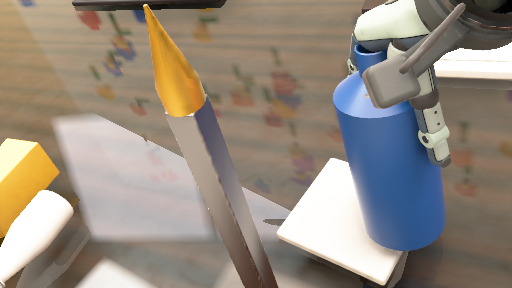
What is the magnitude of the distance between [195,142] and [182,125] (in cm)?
1.3

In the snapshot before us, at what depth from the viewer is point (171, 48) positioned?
0.774 feet

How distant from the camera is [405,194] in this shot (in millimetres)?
349

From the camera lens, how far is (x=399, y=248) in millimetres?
387

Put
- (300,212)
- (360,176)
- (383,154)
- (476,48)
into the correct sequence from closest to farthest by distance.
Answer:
(476,48) < (383,154) < (360,176) < (300,212)

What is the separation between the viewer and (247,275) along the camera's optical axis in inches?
14.47

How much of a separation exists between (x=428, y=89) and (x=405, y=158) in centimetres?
5.9

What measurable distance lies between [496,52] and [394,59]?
0.44m

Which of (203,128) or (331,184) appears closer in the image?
(203,128)

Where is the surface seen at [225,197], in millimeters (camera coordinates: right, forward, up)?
(-19, 300, -34)

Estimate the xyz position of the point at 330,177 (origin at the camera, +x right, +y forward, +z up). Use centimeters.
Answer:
(7.6, 48.0, -3.4)

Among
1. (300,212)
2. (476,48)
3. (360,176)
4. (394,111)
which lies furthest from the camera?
(300,212)

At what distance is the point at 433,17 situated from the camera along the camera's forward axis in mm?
232

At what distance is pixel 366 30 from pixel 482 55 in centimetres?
31.6

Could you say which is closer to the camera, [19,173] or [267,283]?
[267,283]

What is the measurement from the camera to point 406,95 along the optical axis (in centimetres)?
18.4

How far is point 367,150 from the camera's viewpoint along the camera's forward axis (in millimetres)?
333

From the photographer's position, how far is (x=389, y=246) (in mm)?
391

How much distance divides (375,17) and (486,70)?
0.31 meters

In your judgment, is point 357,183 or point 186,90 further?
point 357,183

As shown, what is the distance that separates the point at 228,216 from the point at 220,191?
0.086 feet

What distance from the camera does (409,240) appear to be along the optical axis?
379 mm

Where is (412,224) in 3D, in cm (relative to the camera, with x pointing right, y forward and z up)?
(12.3, 36.8, -6.3)
